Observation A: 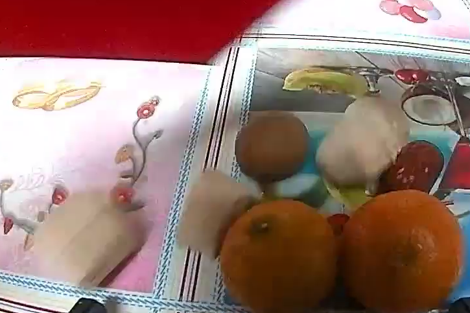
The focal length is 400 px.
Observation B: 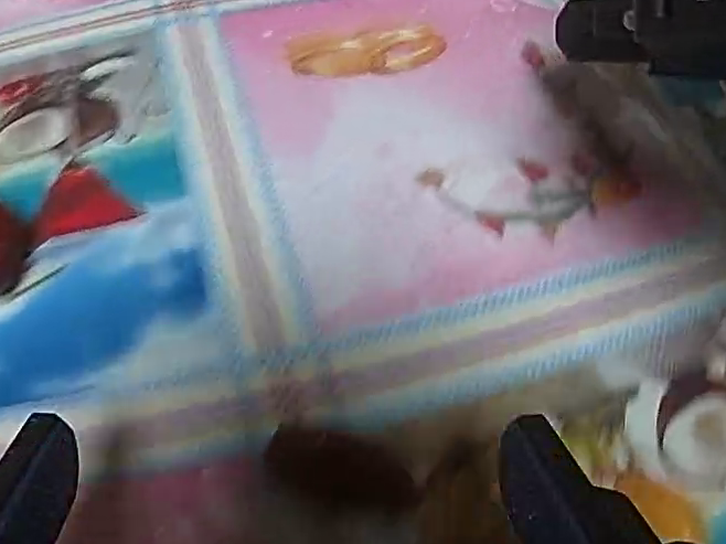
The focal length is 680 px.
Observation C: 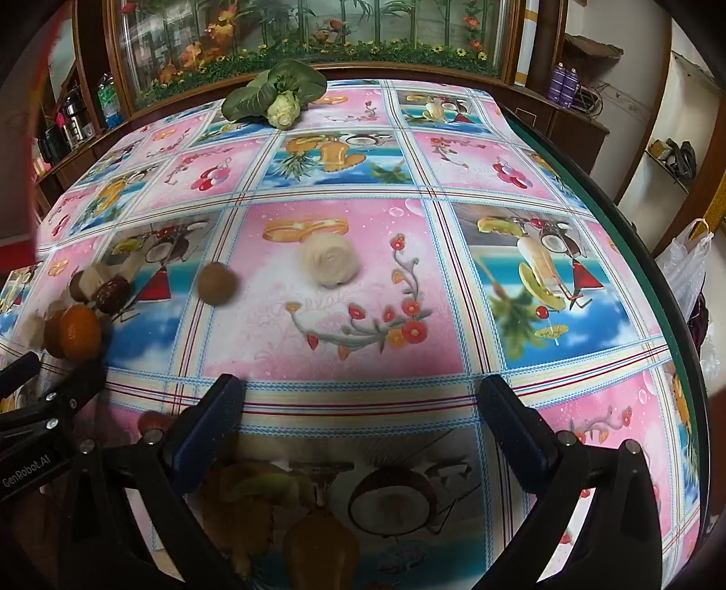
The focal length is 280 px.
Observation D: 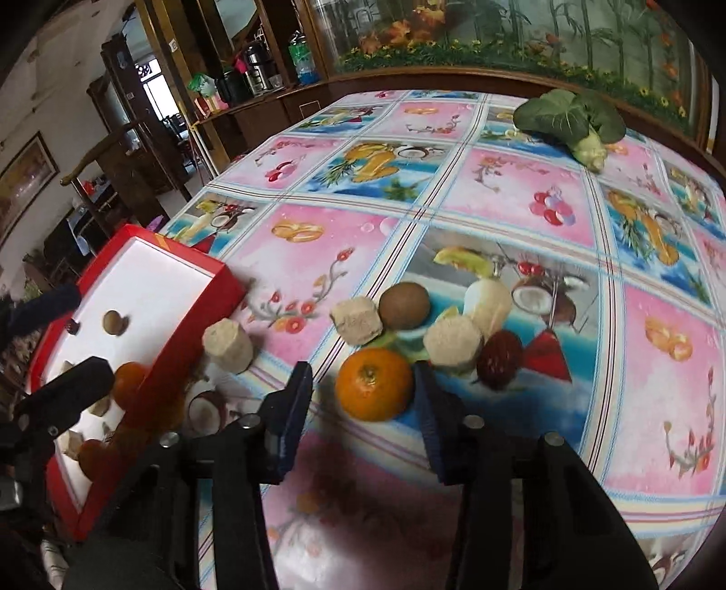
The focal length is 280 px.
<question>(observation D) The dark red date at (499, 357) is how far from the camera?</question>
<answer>Maybe 10.6 cm.</answer>
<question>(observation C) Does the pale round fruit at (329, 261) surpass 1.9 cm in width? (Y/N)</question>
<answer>Y</answer>
